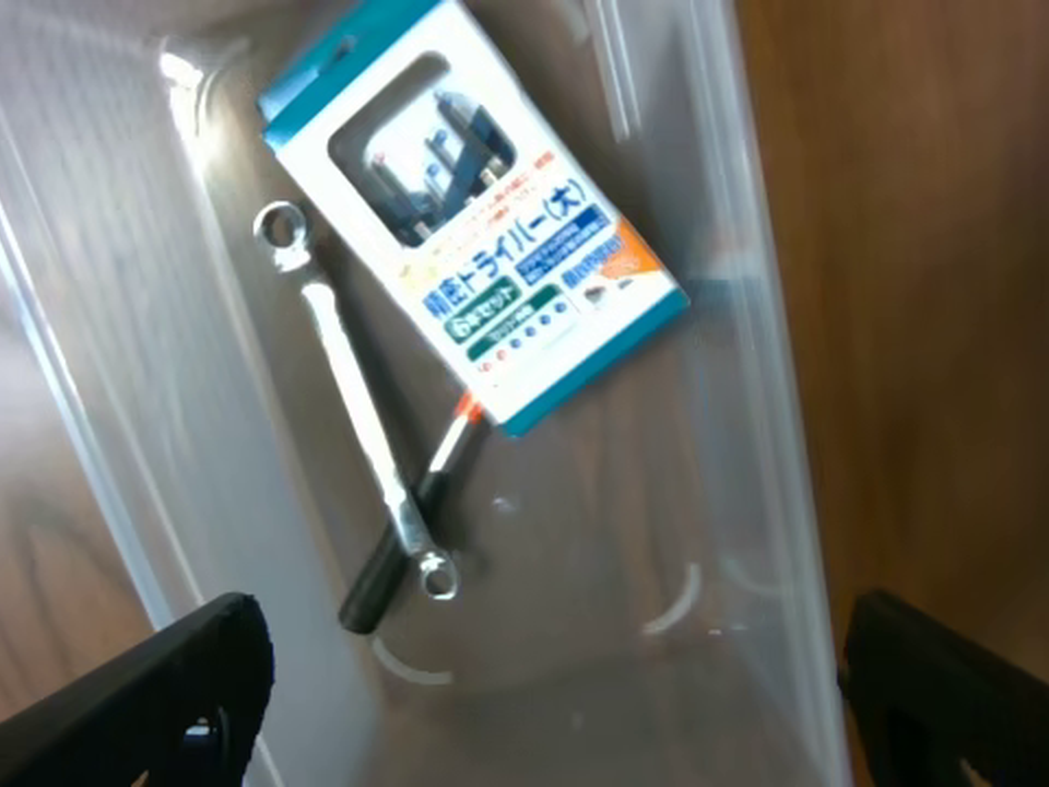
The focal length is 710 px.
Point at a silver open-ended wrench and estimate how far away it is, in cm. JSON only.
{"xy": [280, 217], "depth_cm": 26.5}
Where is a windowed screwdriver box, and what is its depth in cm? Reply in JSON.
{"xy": [416, 145], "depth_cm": 22.6}
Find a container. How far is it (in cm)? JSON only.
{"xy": [621, 665], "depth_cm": 32.3}
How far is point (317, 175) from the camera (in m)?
0.231
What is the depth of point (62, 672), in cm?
31.0
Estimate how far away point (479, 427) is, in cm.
29.0
